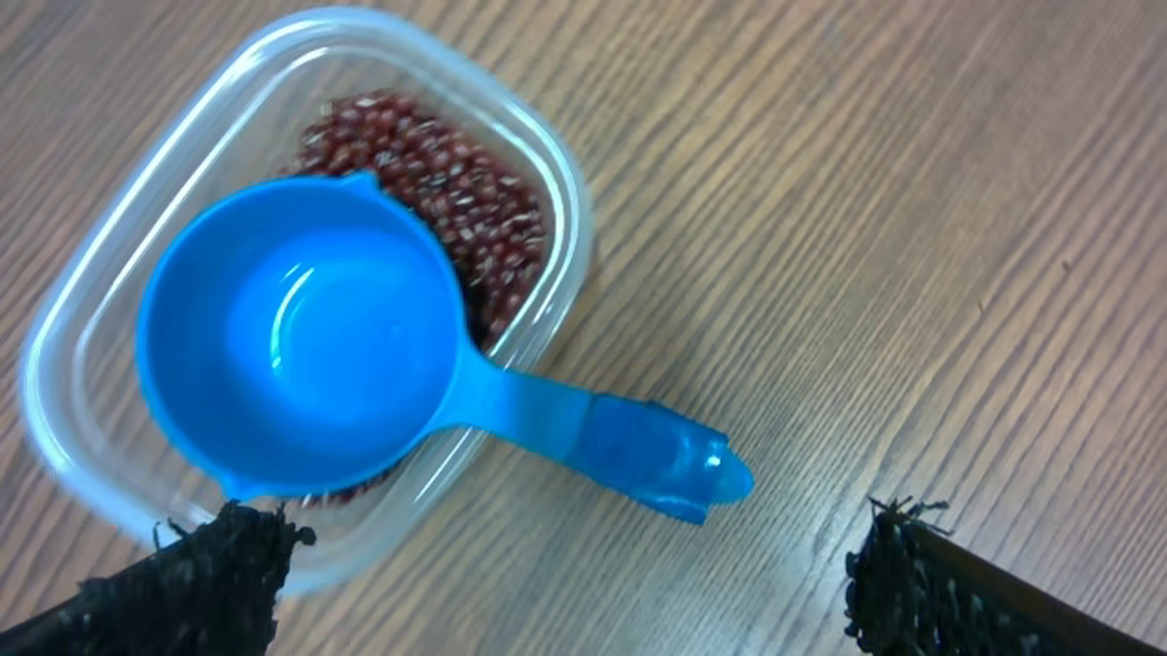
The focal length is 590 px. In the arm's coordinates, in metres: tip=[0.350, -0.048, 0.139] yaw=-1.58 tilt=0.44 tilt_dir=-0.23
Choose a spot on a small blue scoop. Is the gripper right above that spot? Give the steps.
Small blue scoop: at (310, 358)
Where the gripper would land: (553, 454)
Gap right in the image ≈ -0.081 m
Gap up in the image ≈ 0.022 m
Image right, in the arm's axes = (cos(yaw), sin(yaw)) = (cos(-1.58), sin(-1.58)) = (-0.009, -1.000)
Image up, in the arm's axes = (-sin(yaw), cos(yaw)) = (1.000, -0.009)
Move = gap right × image right + gap up × image up = -0.081 × (-0.009, -1.000) + 0.022 × (1.000, -0.009) = (0.023, 0.081) m
New position = tip + move = (0.350, -0.048) + (0.023, 0.081) = (0.373, 0.033) m
Distance to move = √(0.023² + 0.081²) = 0.084 m
Lined up (within 0.02 m)? 0.084 ≥ 0.02, so no
